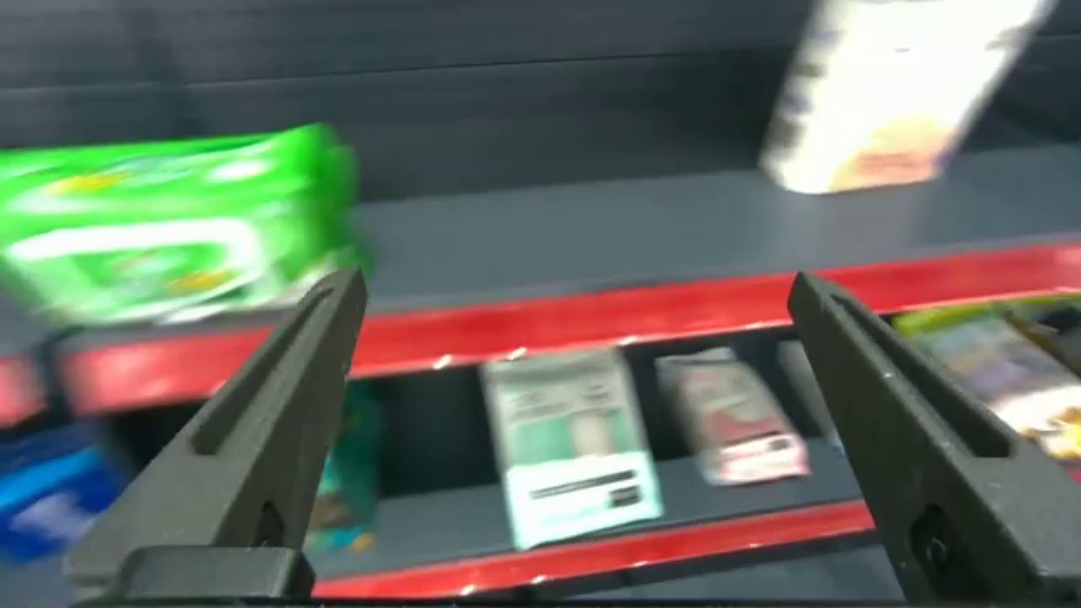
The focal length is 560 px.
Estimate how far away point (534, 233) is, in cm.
45.1
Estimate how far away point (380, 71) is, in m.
0.593
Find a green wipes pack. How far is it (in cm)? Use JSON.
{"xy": [171, 230], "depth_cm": 32.8}
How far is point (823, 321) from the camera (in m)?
0.115
